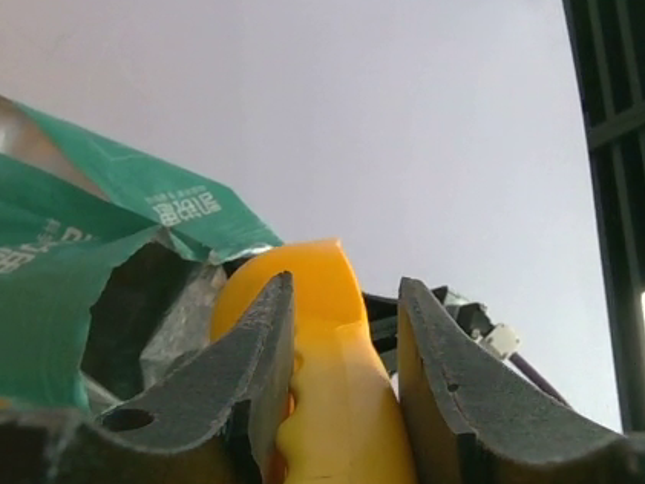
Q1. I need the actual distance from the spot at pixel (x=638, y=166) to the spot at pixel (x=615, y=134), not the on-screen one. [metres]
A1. roughly 0.15 m

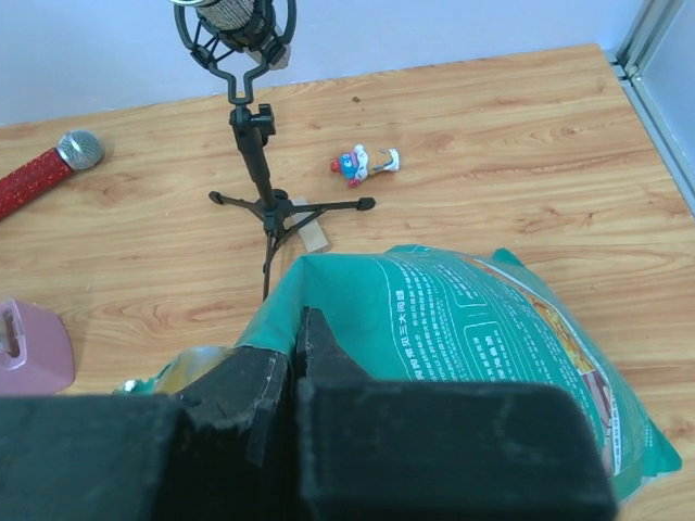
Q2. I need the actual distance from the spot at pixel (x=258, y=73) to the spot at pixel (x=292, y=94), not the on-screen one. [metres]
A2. roughly 0.30 m

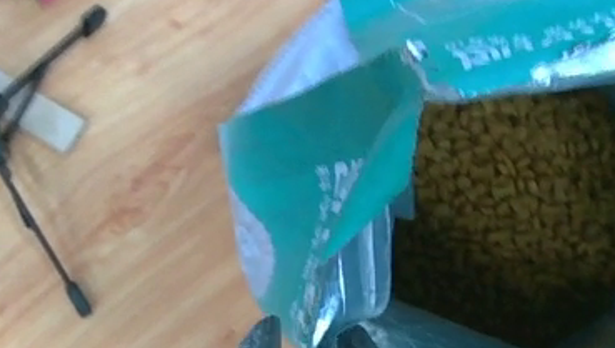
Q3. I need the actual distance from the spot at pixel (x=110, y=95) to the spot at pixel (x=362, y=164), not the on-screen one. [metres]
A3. roughly 0.38 m

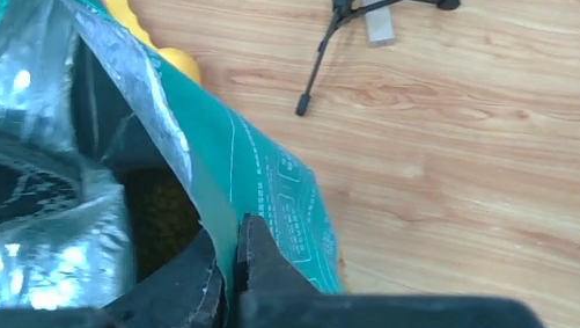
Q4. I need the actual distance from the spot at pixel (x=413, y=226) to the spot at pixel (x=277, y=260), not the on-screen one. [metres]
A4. roughly 0.37 m

